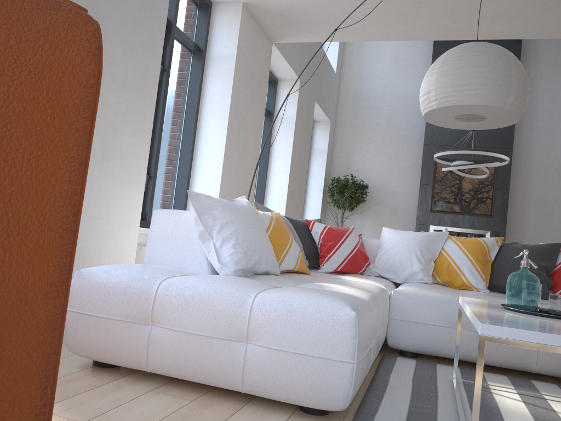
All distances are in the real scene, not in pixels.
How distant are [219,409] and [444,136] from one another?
8.02 m

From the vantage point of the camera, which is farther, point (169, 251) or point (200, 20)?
point (200, 20)

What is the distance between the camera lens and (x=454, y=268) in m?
3.46

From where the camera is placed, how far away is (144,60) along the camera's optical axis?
3.45m

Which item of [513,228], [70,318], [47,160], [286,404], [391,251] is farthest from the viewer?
[513,228]

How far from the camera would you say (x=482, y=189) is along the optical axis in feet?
28.0

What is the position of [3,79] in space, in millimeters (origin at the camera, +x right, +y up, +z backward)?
(-187, 88, -327)

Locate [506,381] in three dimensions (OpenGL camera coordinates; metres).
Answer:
(1.21, -0.92, -2.60)

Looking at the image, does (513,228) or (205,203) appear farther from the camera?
(513,228)

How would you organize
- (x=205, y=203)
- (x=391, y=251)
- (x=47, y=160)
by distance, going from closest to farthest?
1. (x=47, y=160)
2. (x=205, y=203)
3. (x=391, y=251)

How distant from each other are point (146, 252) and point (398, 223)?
728 cm

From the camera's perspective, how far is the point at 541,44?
8779 mm

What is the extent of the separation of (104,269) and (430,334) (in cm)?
189

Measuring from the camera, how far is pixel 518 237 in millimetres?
8598

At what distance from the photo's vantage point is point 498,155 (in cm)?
642

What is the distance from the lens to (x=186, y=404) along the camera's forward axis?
1.76 metres

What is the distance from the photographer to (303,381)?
68.2 inches

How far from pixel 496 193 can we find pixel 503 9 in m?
4.57

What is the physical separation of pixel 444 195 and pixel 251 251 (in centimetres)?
700

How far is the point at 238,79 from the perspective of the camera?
5033mm

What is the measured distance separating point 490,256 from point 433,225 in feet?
17.7

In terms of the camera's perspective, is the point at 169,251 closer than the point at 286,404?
No

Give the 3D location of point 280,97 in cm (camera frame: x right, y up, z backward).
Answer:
(0, 168, -721)
